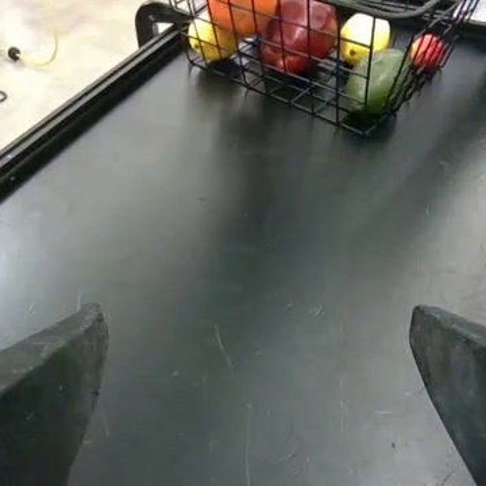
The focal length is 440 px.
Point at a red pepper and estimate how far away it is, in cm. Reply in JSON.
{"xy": [304, 27], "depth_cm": 41.2}
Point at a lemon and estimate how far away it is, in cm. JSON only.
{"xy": [355, 34], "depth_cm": 45.1}
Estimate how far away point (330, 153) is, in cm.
39.4
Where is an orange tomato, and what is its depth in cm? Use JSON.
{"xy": [250, 22], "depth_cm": 45.3}
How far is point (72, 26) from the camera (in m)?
2.582
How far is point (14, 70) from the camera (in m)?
2.302
